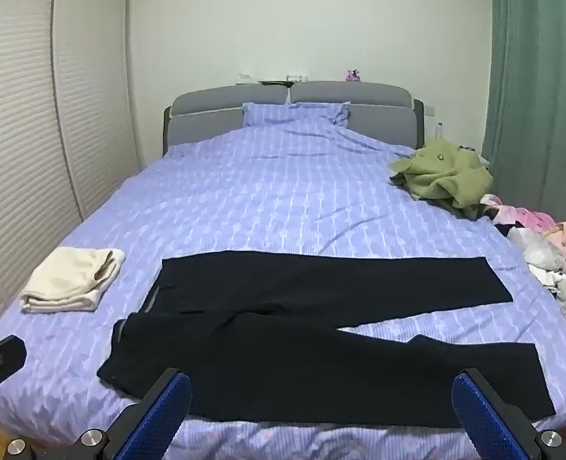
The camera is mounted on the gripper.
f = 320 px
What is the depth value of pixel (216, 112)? I'd estimate 2160 millimeters.
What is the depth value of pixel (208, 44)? I'd estimate 2202 millimeters.
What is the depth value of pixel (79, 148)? I'd estimate 1833 millimeters.
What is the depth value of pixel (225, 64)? I'd estimate 2269 millimeters.
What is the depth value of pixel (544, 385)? I'd estimate 423 millimeters.
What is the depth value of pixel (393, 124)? I'd estimate 2029 millimeters.
